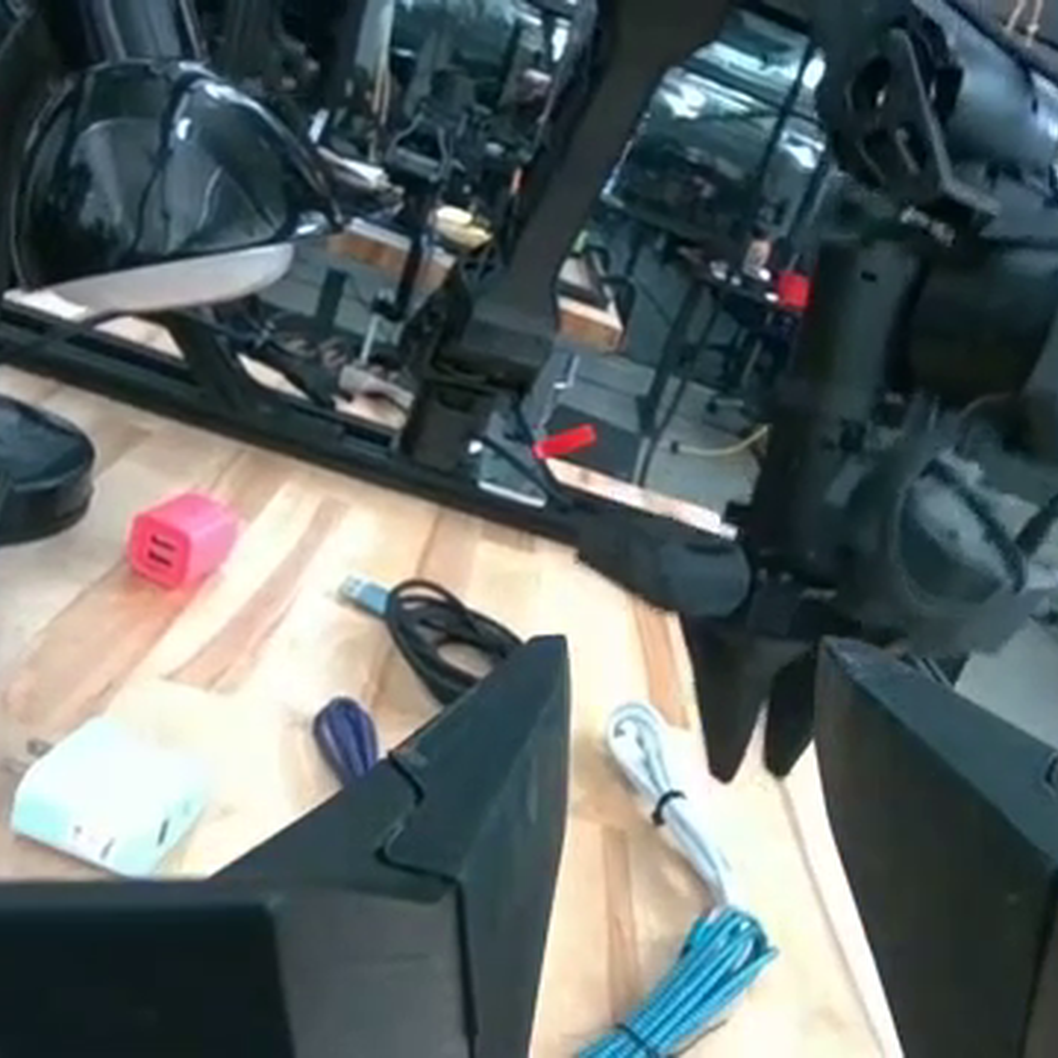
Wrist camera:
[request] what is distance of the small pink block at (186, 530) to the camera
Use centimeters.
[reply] around 44.8 cm
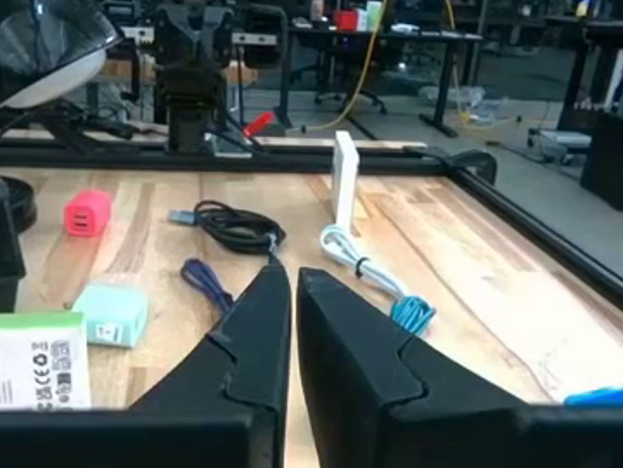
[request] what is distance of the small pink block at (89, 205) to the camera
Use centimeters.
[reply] around 53.3 cm
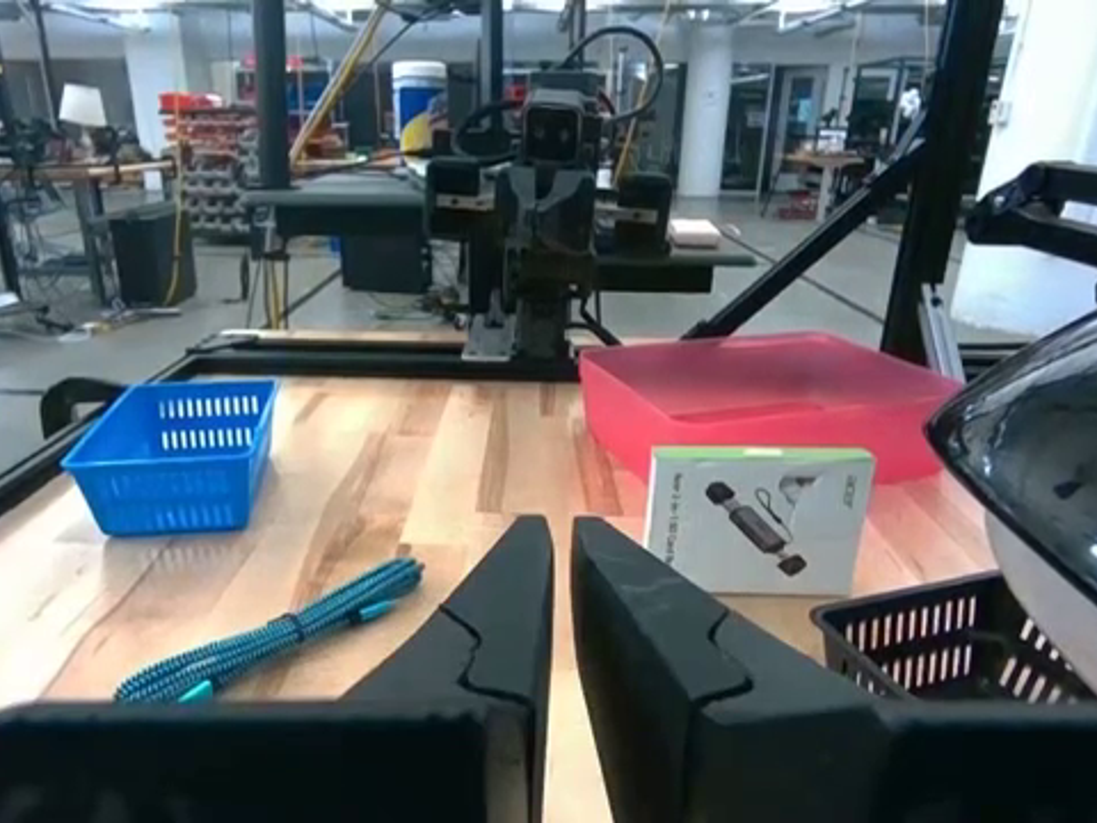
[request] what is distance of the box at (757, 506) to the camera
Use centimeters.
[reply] around 44.0 cm
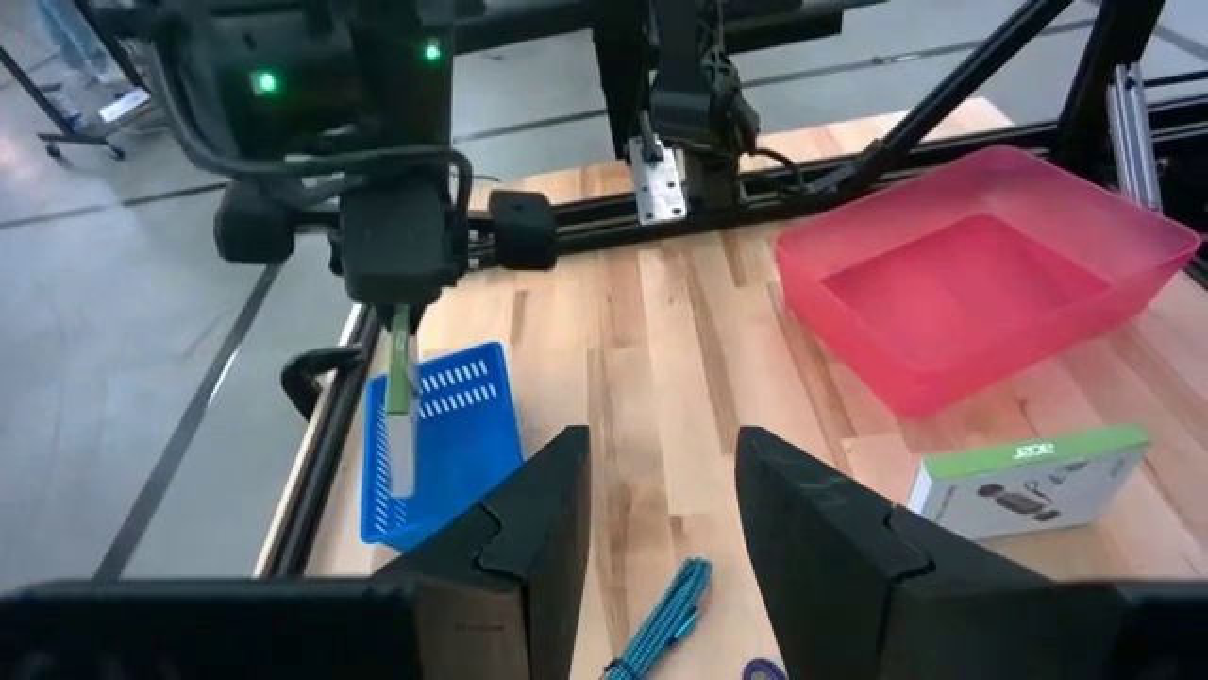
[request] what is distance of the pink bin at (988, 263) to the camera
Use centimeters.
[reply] around 55.5 cm
